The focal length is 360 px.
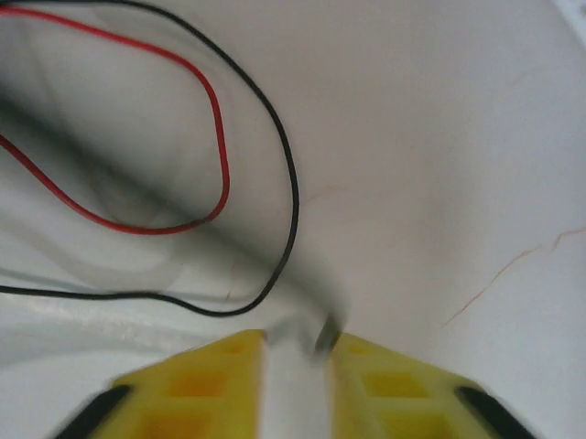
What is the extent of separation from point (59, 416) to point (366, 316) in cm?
16.5

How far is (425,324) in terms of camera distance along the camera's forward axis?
0.201 meters

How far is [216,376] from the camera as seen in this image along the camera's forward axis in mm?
74

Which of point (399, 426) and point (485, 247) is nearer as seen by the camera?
point (399, 426)

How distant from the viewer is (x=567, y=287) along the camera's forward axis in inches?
8.29

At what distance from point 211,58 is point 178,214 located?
0.253 feet

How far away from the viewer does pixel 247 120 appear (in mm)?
177

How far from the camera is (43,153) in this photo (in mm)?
166

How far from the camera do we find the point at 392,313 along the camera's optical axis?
0.648ft

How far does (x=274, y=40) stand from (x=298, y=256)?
0.108 meters

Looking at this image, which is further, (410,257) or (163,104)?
(410,257)

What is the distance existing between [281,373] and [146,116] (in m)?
0.148

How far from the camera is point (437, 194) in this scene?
7.63 inches

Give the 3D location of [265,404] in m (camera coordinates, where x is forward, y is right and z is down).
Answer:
(0.194, -0.014, 0.100)

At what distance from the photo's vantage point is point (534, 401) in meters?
0.216

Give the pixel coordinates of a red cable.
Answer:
(167, 230)

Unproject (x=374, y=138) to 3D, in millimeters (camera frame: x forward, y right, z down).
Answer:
(186, 43, -42)

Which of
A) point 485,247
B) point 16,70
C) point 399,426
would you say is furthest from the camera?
point 485,247
